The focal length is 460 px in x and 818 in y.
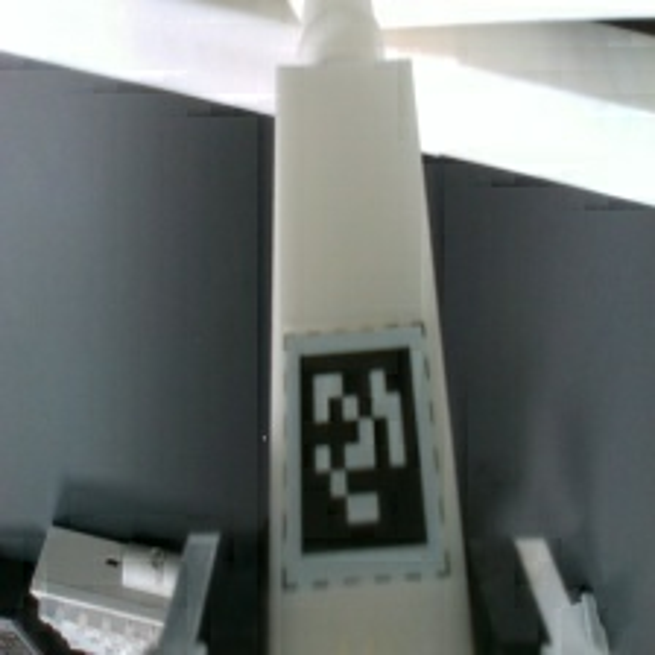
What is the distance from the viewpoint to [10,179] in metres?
0.233

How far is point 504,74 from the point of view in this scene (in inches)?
5.86

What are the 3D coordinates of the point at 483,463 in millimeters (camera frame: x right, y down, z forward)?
(98, 51, 298)

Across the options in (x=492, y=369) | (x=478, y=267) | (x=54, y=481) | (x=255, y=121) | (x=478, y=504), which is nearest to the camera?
(x=255, y=121)

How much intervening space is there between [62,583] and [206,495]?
0.146 metres

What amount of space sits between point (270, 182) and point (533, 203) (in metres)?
0.120

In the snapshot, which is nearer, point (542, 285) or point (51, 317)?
point (542, 285)

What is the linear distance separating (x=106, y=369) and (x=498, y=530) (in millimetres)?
274

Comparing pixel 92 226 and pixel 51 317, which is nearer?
pixel 92 226

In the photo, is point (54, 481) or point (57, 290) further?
point (54, 481)

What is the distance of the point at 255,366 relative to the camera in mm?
279

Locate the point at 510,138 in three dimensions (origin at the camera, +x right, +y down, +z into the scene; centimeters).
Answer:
(6.0, -3.5, 15.7)

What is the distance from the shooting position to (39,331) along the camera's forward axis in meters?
0.284

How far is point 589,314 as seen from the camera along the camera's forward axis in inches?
9.24

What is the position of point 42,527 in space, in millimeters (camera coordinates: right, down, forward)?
(-253, 101, 404)

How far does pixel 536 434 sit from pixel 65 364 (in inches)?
11.61

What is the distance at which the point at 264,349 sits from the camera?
0.889ft

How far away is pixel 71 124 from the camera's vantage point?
0.215m

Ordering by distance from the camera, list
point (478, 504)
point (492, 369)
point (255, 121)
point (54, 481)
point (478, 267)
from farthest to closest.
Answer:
point (54, 481) → point (478, 504) → point (492, 369) → point (478, 267) → point (255, 121)

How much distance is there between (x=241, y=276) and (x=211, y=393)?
67 millimetres

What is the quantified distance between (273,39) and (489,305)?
0.141 m

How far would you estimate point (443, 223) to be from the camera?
0.218m

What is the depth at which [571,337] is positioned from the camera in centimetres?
24.3
